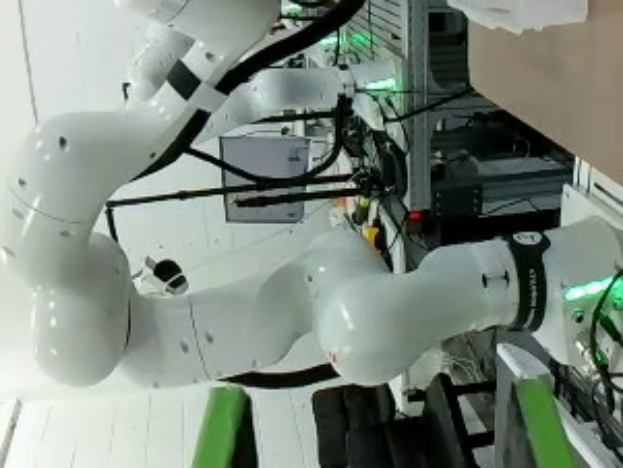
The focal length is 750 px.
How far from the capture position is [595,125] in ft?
2.206

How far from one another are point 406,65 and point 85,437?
2.449 meters

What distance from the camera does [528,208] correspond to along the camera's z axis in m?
2.262

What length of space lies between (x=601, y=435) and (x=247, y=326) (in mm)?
493

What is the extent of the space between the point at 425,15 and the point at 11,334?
3.322 meters

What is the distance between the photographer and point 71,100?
3885mm

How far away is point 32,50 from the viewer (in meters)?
3.730

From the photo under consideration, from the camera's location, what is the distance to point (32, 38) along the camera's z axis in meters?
3.708

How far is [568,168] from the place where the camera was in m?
2.245

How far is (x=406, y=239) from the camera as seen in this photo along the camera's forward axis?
204.1 centimetres

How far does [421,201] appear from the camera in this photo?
202.3cm

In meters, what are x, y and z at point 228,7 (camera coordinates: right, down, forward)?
(-0.080, -0.216, 0.692)

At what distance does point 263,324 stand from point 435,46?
4.432ft

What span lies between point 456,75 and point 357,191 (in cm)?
51.3

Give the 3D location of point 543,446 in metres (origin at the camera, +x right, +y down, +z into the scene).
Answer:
(0.038, 0.035, 0.116)

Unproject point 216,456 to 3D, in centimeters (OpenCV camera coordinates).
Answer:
(-1.6, 3.7, 12.1)

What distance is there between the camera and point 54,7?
12.036 feet
